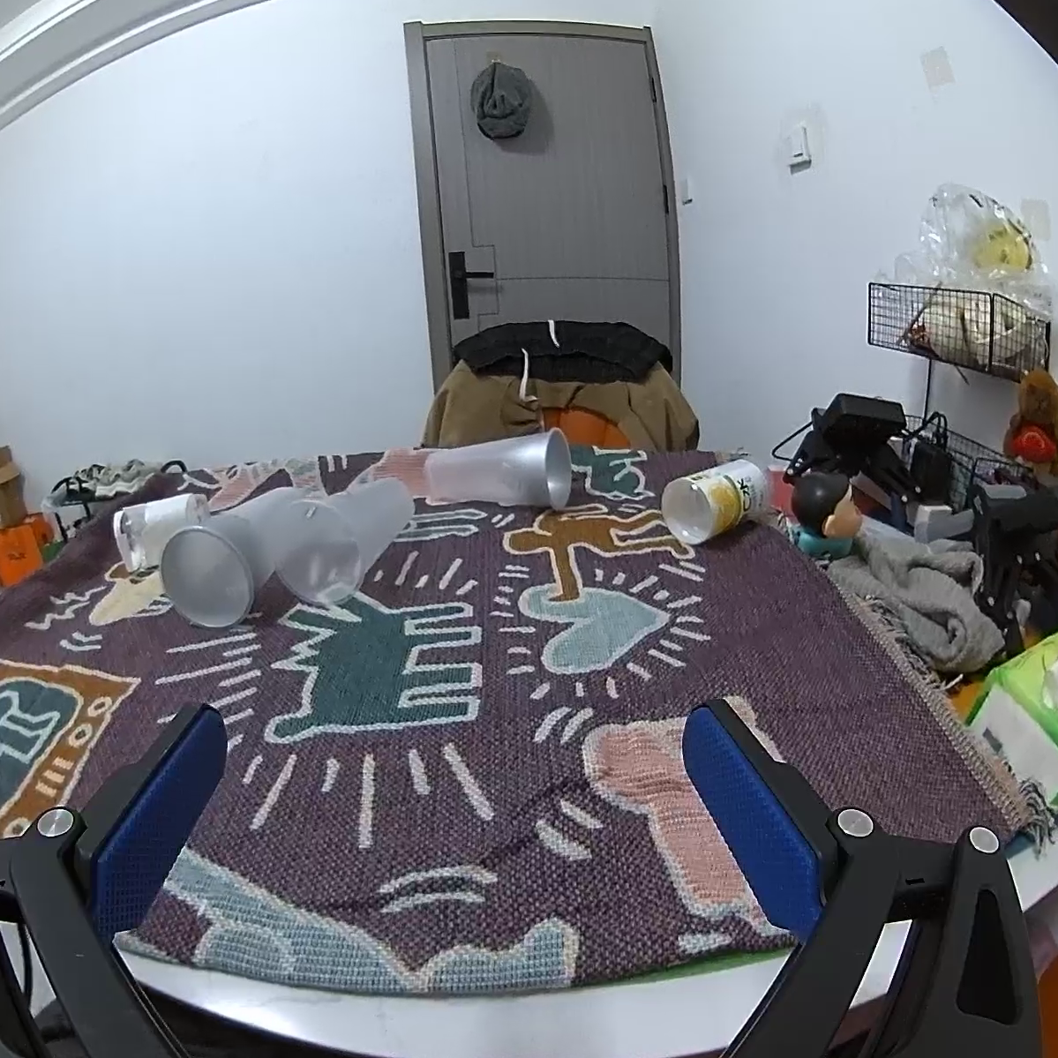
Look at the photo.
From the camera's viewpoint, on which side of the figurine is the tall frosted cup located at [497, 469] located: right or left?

left

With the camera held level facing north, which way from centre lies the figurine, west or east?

east

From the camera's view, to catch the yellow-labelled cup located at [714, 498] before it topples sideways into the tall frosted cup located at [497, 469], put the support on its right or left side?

left

